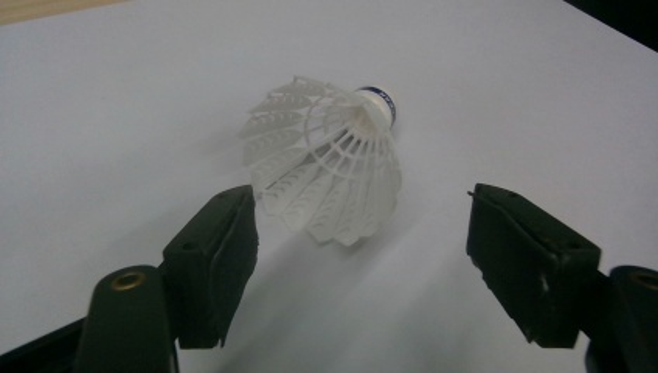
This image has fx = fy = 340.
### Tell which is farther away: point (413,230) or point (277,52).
point (277,52)

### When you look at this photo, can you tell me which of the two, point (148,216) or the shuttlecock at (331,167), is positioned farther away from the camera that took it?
shuttlecock at (331,167)

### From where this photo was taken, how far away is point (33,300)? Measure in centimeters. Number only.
11.2

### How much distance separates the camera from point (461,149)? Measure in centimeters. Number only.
18.3

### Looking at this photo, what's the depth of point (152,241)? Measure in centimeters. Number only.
12.9

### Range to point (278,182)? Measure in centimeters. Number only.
15.1

